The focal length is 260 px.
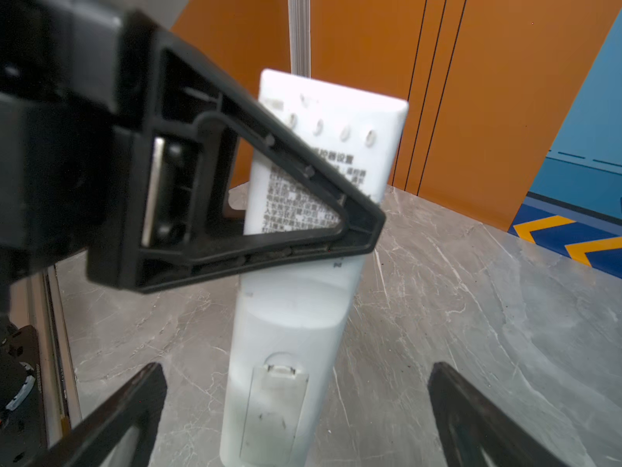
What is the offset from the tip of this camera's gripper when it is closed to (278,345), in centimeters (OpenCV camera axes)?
(-0.9, -0.4, 1.6)

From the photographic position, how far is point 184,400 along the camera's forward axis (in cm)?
31.2

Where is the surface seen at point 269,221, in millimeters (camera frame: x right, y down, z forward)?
(-15, -4, 92)

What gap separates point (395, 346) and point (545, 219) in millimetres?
404

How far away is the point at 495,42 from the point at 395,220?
341 mm

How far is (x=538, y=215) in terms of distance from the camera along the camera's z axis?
524mm

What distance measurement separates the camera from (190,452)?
0.28 metres

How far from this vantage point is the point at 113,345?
14.31 inches

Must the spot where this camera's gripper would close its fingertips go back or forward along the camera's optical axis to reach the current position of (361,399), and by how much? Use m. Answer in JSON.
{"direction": "forward", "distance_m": 0.220}

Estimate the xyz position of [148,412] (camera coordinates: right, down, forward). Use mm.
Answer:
(-52, 53, 82)

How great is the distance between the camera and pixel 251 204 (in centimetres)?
9.1

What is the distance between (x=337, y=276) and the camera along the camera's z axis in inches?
4.02

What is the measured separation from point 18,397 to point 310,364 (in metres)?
0.41

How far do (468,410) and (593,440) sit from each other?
14.07 inches

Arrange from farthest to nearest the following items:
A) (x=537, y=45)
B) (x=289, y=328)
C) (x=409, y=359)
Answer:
1. (x=537, y=45)
2. (x=409, y=359)
3. (x=289, y=328)

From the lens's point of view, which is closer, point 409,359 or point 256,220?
point 256,220

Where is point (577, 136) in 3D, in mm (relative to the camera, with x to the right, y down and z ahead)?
(436, -149, 444)

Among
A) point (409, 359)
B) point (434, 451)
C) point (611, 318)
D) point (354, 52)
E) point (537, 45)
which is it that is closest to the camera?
point (434, 451)

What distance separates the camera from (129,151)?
6.2 centimetres

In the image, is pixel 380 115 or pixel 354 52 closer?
pixel 380 115

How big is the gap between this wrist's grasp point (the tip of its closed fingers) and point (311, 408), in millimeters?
40

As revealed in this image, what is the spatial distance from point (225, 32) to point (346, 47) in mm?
297

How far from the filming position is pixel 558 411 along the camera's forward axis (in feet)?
1.01

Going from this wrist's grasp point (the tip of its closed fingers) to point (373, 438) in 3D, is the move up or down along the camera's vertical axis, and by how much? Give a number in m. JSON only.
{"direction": "down", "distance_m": 0.155}

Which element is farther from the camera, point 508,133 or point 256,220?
point 508,133

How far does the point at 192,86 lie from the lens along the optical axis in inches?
2.56

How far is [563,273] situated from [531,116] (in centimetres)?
25.9
